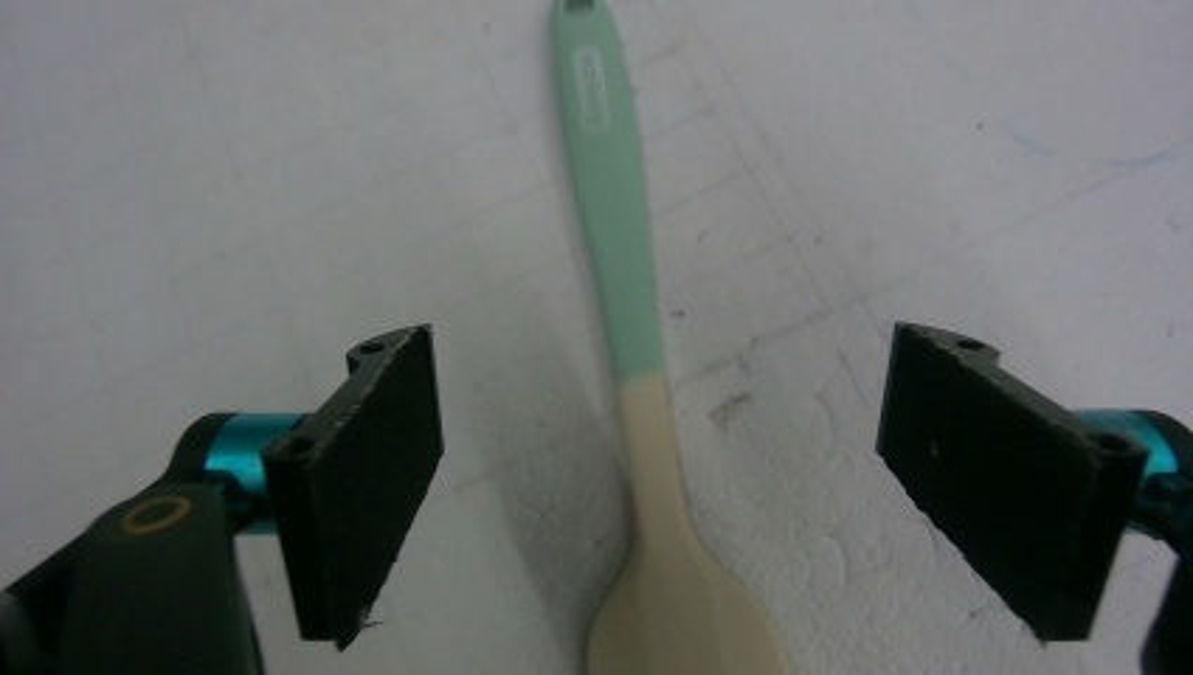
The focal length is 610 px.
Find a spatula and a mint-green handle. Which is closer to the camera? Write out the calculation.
Spatula: at (682, 625), depth ≈ 12.9 cm
Mint-green handle: at (603, 144), depth ≈ 15.3 cm
Compare the depths: 12.9 < 15.3
Closer to the camera: spatula
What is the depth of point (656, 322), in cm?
14.3
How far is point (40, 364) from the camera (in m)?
0.15
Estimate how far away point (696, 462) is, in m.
0.14
